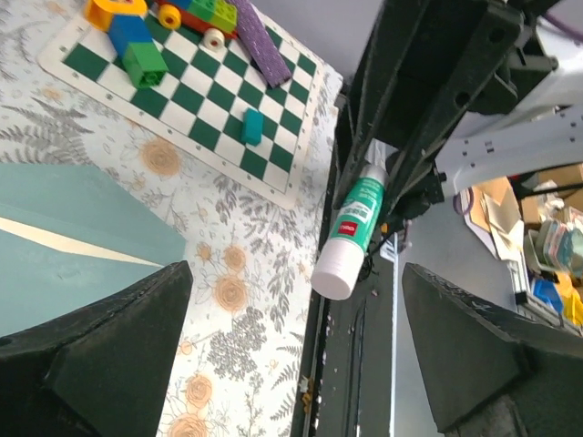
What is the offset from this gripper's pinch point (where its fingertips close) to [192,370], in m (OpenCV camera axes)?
(-0.098, 0.129, 0.234)

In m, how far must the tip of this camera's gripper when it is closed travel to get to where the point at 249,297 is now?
0.31

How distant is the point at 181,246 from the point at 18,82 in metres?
0.22

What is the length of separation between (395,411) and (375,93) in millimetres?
454

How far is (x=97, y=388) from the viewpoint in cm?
8.3

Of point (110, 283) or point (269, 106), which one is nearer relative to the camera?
point (110, 283)

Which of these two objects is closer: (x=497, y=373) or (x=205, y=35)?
(x=497, y=373)

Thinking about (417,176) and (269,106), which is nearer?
(417,176)

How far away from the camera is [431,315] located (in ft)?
0.38

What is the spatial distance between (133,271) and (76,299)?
0.06 m

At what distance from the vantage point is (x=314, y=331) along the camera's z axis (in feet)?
1.62

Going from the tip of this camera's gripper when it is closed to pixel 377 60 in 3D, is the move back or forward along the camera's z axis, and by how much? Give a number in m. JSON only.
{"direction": "forward", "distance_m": 0.059}

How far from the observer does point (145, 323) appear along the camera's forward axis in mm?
108

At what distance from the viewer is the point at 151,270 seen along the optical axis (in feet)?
1.30

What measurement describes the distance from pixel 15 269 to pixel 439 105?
0.35 m

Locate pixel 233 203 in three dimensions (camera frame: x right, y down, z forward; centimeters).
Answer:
(-7.1, -1.8, 48.6)

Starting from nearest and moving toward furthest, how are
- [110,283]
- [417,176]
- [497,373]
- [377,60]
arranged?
1. [497,373]
2. [377,60]
3. [417,176]
4. [110,283]

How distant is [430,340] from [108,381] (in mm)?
88

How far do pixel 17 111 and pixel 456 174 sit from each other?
1.598 ft

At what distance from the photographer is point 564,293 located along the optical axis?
2.74m

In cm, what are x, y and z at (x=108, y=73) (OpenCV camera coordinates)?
(-20.8, -16.5, 44.9)

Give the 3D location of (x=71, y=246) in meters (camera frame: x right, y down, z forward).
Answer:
(-0.201, 0.026, 0.360)

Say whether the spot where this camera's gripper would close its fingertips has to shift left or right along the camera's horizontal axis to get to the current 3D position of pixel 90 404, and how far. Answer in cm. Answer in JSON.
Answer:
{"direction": "left", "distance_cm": 4.2}

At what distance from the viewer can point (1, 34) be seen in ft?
1.29

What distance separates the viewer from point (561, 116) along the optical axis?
450mm

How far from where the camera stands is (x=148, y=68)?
0.44 m

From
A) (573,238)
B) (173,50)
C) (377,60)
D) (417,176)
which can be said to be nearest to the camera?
(377,60)
